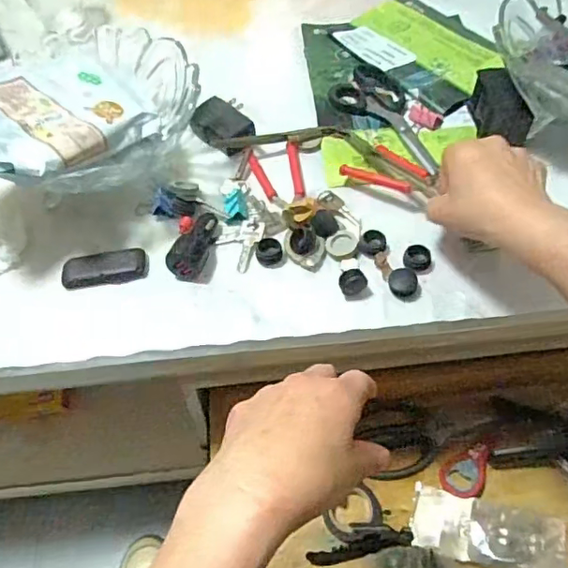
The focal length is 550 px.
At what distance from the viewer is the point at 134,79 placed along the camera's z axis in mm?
580

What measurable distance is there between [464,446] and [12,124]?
0.591m

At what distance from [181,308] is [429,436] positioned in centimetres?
36.7

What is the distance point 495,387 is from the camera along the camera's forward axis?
0.664 m

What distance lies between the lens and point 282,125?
2.100ft

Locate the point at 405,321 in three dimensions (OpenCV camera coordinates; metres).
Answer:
(0.102, 0.032, 0.459)

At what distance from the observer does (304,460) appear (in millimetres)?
268

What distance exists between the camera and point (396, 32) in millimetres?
700

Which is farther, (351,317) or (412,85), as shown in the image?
(412,85)

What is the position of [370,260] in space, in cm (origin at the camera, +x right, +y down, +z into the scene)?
(7.9, -2.2, 49.7)

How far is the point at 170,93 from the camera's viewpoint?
568mm

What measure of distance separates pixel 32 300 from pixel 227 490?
0.321 meters

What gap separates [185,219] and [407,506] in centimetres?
41.6

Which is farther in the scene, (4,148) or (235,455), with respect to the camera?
(4,148)

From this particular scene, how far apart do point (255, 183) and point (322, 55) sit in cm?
22.2

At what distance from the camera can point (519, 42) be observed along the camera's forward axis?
568mm

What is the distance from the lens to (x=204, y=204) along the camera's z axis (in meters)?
0.533

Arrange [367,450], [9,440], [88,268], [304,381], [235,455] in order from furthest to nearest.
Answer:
[9,440]
[88,268]
[367,450]
[304,381]
[235,455]

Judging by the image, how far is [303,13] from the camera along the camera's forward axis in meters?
0.742

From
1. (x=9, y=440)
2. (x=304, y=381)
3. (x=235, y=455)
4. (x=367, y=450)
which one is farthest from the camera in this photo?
(x=9, y=440)

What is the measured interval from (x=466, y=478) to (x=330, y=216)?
0.356 m

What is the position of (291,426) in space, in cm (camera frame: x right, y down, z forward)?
(0.4, 7.4, 28.2)

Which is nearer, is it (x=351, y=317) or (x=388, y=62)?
(x=351, y=317)
